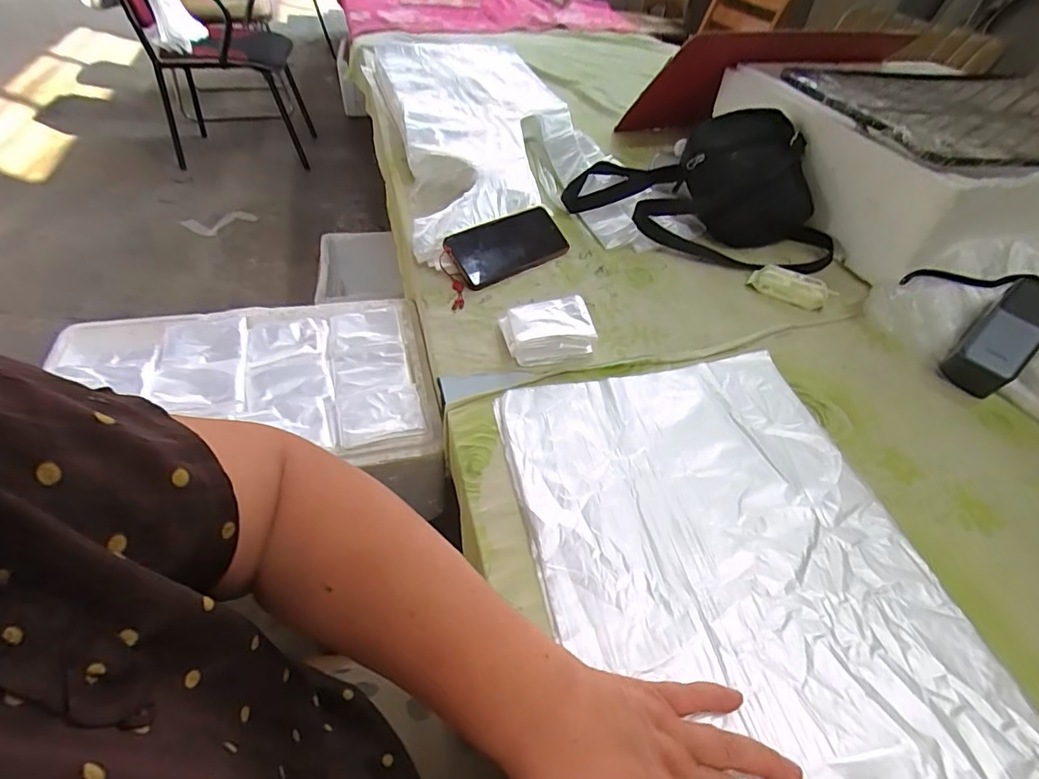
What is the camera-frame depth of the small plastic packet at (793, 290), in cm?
64.2
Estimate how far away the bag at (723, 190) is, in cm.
71.8
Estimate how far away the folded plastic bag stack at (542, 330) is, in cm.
55.3
